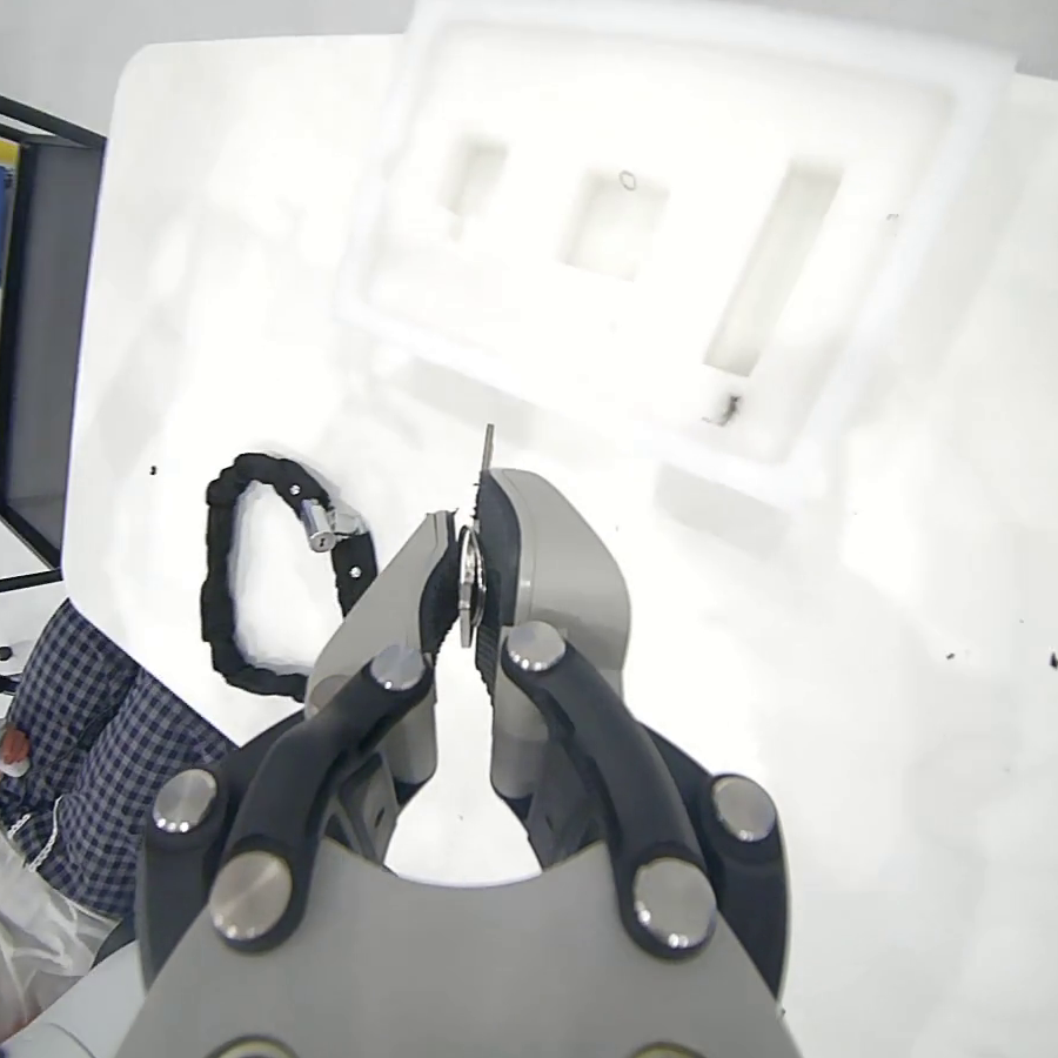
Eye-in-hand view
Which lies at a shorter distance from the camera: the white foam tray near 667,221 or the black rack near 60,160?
white foam tray
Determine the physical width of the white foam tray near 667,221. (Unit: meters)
0.207
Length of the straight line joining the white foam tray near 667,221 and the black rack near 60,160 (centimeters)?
114.2
